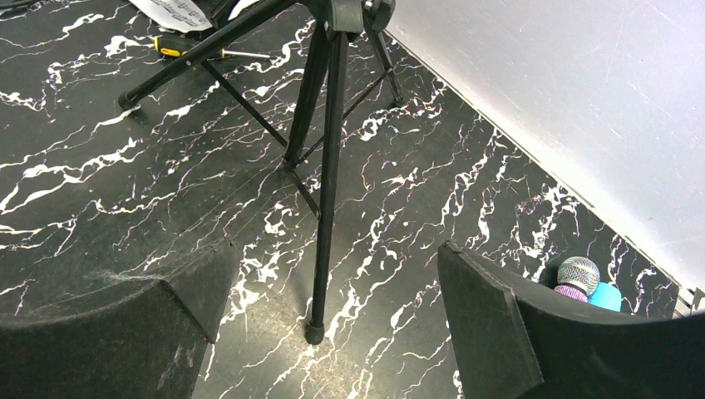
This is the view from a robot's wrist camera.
Prompt: how far past the spot at <391, 199> is the spot at <618, 250>, depth-wise
In inches, please. Reply in plain English.
Response: Around 3.2 inches, I think.

Prompt: how far past the spot at <129, 136> is the spot at <477, 205>, depth-wise
In inches, please. Reply in plain English.
Response: Around 4.2 inches, I think.

Prompt: How far does the camera sit from the spot at <306, 156>, in inches? Reply in plain English.
Response: Looks like 18.6 inches.

Prompt: Find the distance between the spot at <380, 260> and the camera. In inches, please. Reply in plain English.
Response: Looks like 17.9 inches.

Prompt: Depth reading at the spot at <170, 115>, in inches? Reply in plain English.
Response: I'd say 17.6 inches.

